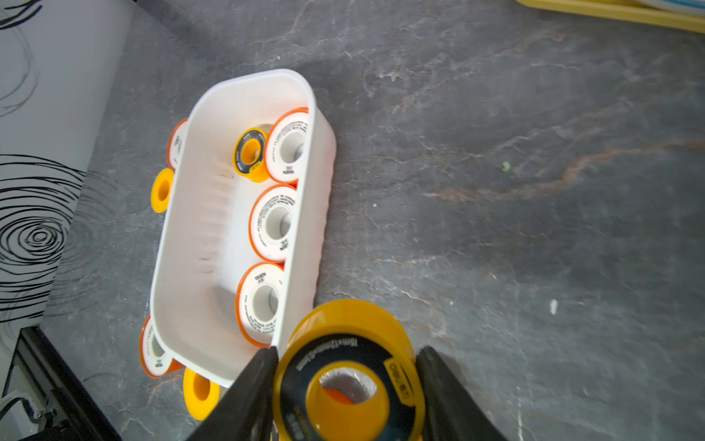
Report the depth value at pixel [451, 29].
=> Seen from the camera, pixel [451, 29] lies at a depth of 221 millimetres.
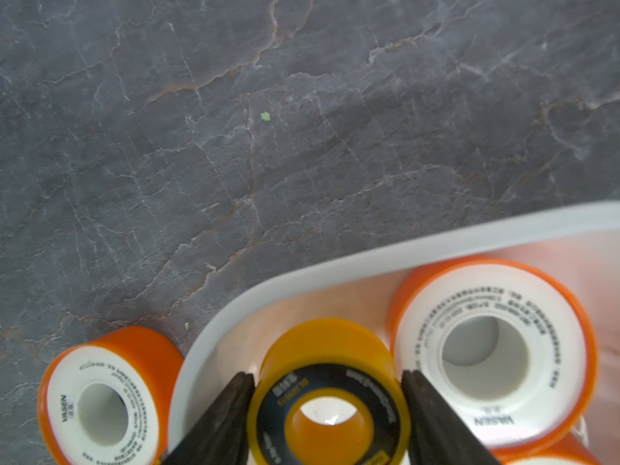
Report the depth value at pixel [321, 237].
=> Seen from the camera, pixel [321, 237] lies at a depth of 132 millimetres.
